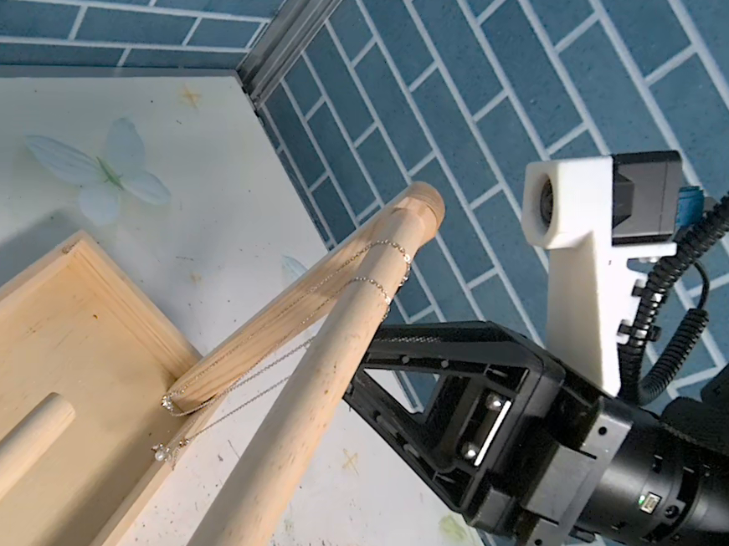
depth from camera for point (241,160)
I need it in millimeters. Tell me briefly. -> 579 mm from the camera.
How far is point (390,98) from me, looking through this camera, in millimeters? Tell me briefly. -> It's roughly 615 mm from the lens.
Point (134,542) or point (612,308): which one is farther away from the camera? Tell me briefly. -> Point (134,542) is further.
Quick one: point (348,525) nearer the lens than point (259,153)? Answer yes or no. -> yes
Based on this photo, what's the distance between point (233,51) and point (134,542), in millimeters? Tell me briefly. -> 487 mm or so.
